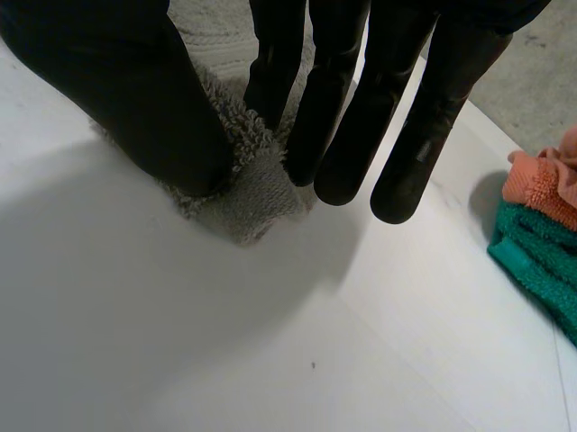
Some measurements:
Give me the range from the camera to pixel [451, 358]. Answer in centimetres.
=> 15.2 centimetres
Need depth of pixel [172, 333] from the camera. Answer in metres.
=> 0.098 metres
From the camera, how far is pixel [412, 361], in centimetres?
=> 13.8 centimetres
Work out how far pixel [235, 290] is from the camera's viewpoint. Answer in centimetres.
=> 11.6 centimetres
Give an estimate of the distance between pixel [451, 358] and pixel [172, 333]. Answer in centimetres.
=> 12.0 centimetres
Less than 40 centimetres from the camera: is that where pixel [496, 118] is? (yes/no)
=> No
